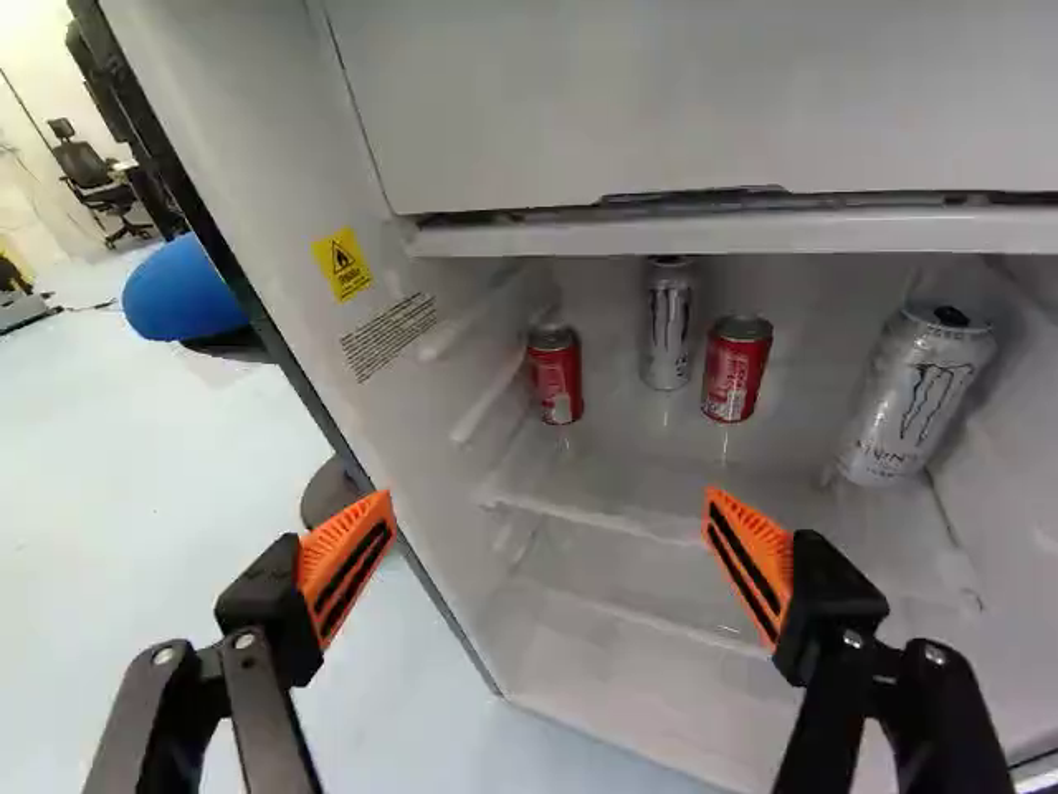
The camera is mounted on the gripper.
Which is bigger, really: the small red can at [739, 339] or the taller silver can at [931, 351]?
taller silver can
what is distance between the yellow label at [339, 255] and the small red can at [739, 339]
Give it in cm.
33.4
